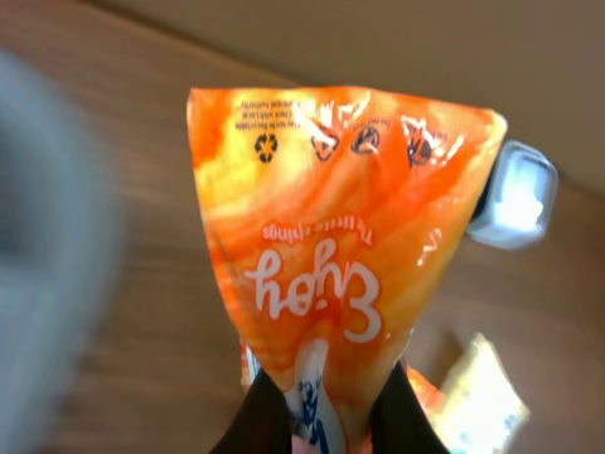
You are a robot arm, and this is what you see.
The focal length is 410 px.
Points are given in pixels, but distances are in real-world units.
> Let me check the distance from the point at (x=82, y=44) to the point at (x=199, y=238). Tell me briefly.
Estimated: 23 centimeters.
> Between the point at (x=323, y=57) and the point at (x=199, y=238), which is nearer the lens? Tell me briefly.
Closer: the point at (x=199, y=238)
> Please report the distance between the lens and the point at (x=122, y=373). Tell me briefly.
38 centimeters or so.
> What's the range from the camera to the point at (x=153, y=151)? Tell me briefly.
Roughly 43 centimeters.
